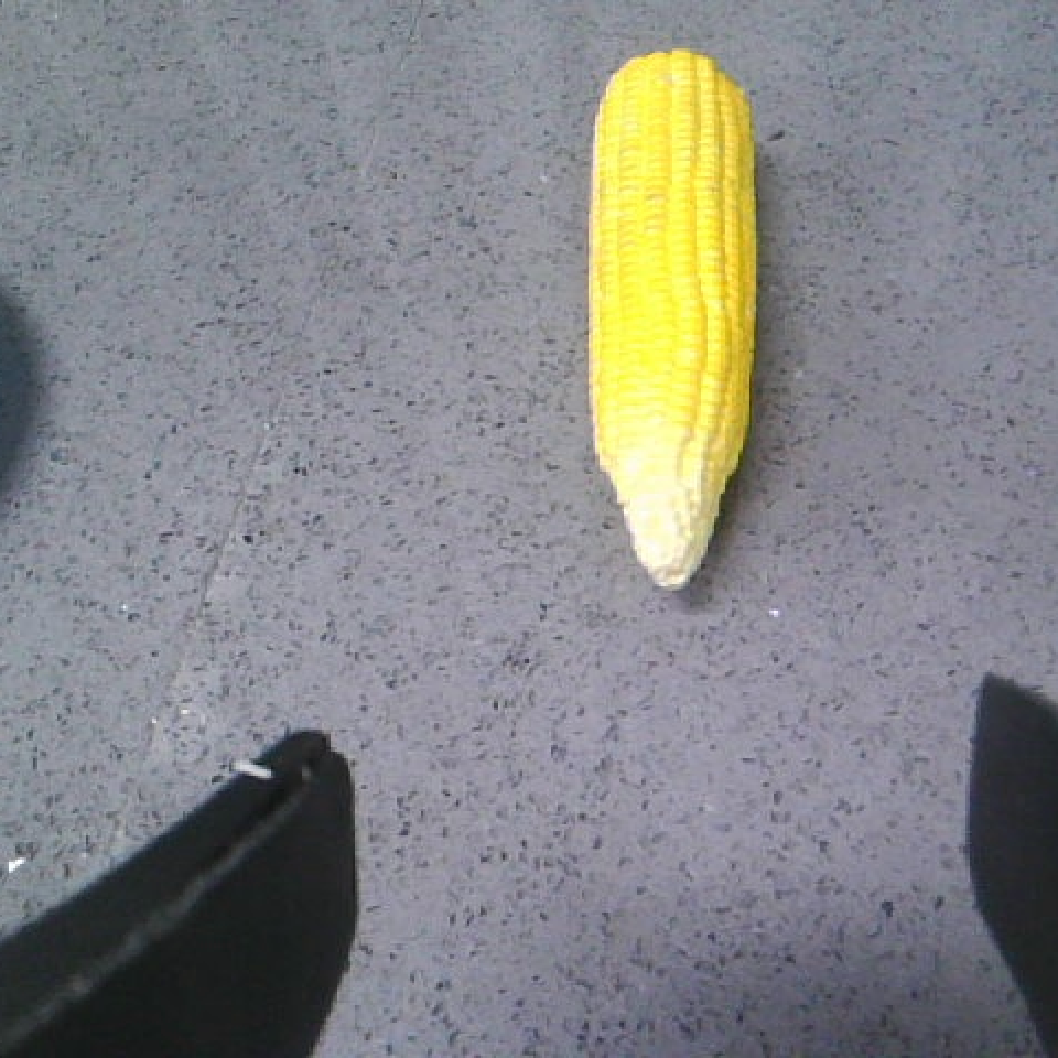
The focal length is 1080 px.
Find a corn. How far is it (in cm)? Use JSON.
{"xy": [671, 170], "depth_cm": 31.2}
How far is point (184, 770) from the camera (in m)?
0.258
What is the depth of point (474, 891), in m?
0.243
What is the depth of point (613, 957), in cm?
23.5
